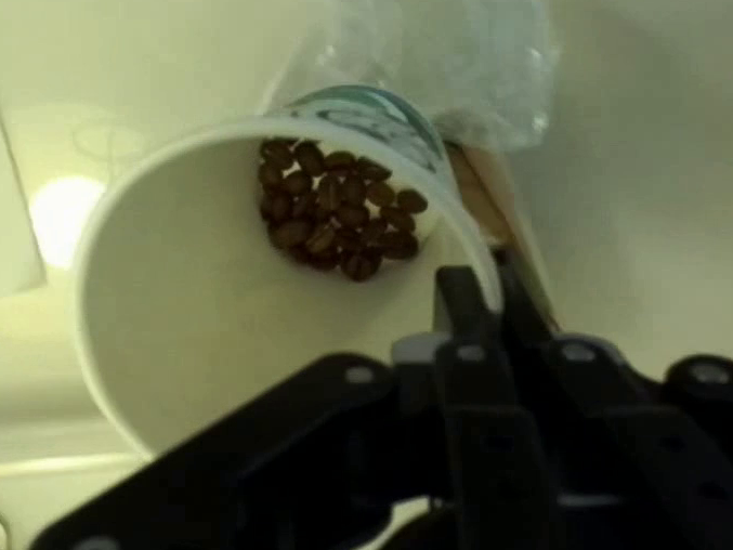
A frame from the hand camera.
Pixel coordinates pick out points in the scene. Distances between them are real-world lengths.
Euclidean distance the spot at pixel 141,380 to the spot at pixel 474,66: 264 mm
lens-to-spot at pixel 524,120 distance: 385 mm
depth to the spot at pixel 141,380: 172 mm
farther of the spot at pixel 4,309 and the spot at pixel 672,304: the spot at pixel 672,304
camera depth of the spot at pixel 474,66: 383 mm
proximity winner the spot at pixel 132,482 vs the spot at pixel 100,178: the spot at pixel 132,482
